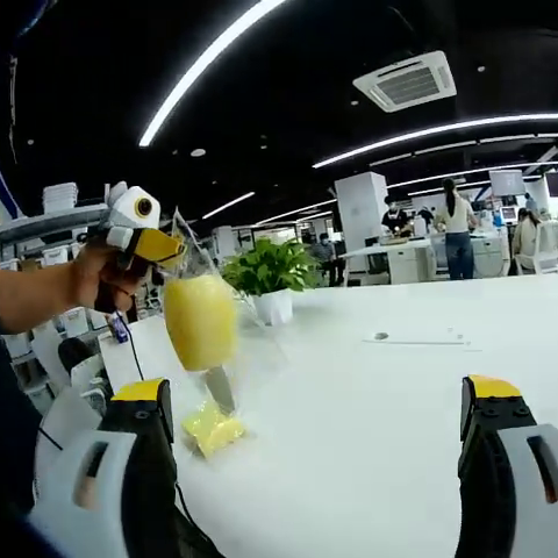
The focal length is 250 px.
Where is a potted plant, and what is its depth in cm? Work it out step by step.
Pixel: (274, 270)
Opposite edges: (252, 297), (304, 250)
Size in the image = √((304 - 252)² + (297 - 250)²) = 70 px
True size ≈ 26.7 cm
Distance from the camera = focal length · true size / size in the image = 250 · 26.7 / 70 = 95.4 cm
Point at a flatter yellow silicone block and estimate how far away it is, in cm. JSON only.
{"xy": [213, 429], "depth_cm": 30.0}
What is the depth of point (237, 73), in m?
1.68
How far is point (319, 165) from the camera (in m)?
4.32
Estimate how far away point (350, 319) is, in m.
0.88
